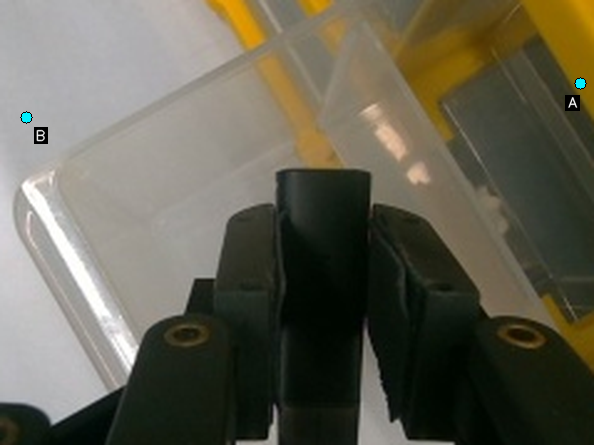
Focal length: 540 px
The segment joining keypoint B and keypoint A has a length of 0.279 m.
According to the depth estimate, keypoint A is 0.101 m from the camera.
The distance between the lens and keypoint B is 0.293 m.
